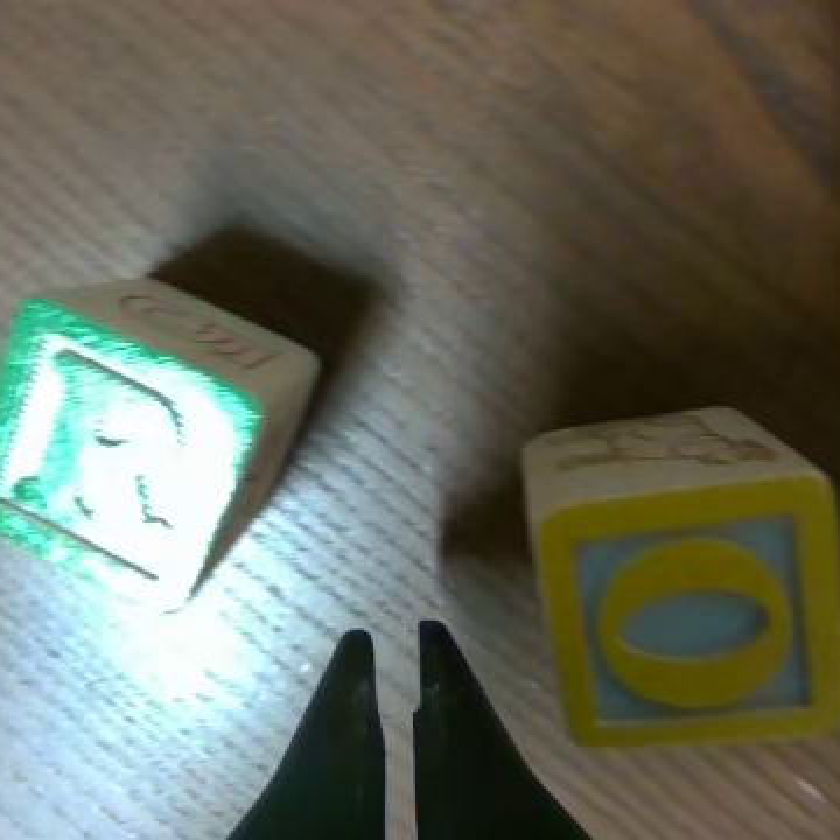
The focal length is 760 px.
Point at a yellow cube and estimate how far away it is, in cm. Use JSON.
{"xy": [680, 509], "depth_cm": 7.8}
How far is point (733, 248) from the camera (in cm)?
9.8
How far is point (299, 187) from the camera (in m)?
0.105
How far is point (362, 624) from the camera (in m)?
0.119
